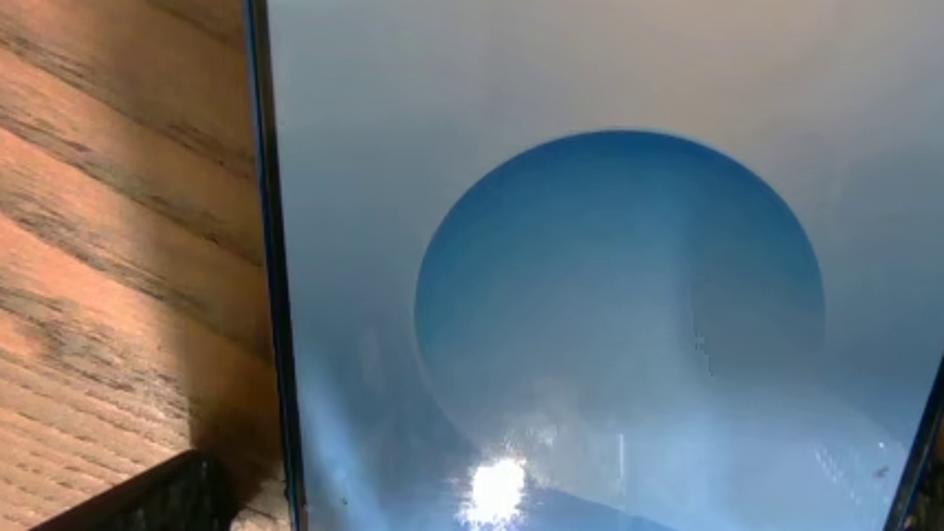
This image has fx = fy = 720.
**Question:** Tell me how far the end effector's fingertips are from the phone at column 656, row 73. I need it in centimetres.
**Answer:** 5.8 cm

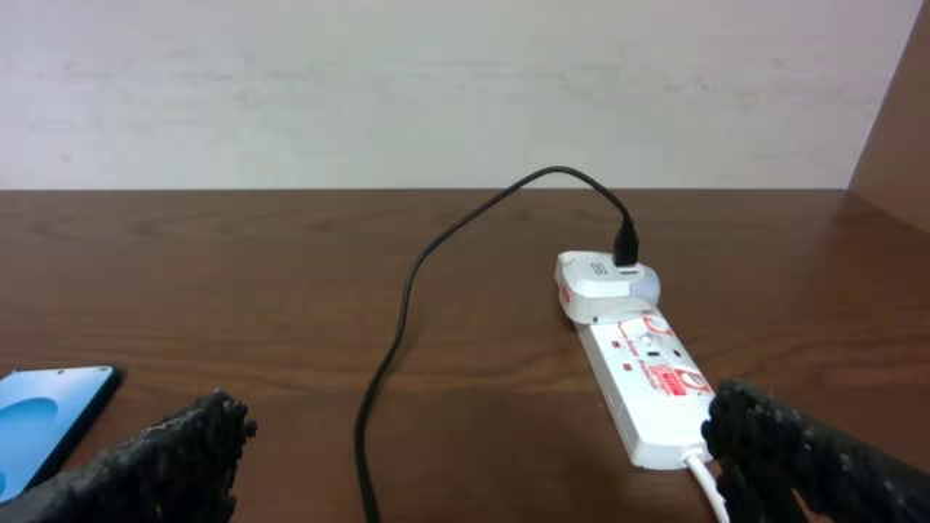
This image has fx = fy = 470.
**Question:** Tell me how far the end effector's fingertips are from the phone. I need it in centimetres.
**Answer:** 33.4 cm

